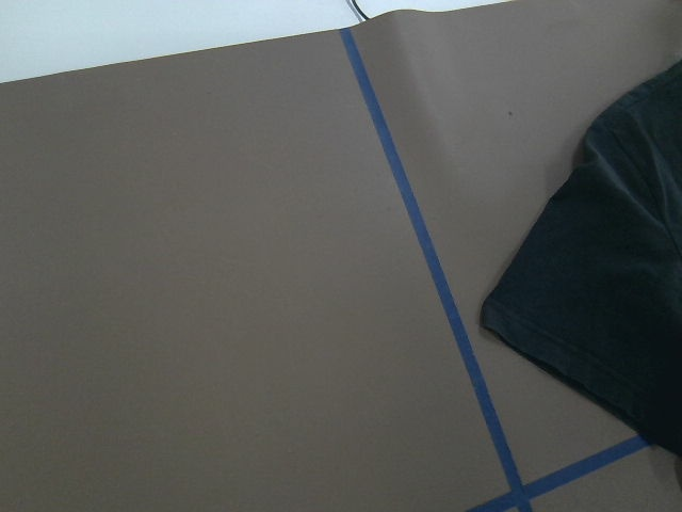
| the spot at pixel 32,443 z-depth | 12.0 in |
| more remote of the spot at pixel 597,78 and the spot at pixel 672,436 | the spot at pixel 597,78 |
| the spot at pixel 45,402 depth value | 12.3 in |
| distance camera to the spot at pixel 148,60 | 15.7 in |
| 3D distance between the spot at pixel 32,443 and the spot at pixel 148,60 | 11.5 in |
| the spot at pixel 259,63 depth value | 16.3 in |
